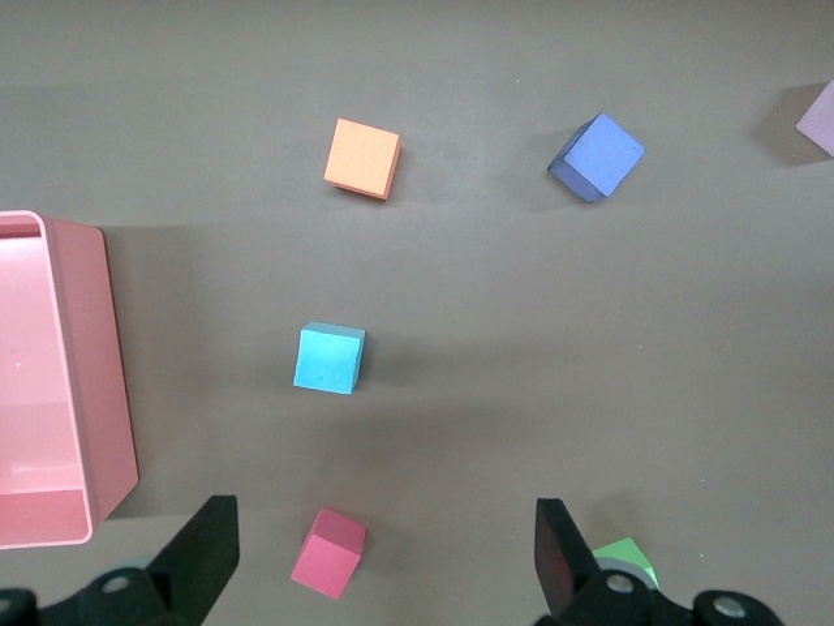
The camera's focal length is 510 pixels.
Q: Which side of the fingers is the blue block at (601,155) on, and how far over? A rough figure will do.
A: 186 millimetres to the right
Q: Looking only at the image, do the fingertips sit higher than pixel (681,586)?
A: yes
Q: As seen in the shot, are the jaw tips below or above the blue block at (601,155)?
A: below
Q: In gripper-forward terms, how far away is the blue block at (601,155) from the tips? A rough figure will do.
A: 345 millimetres
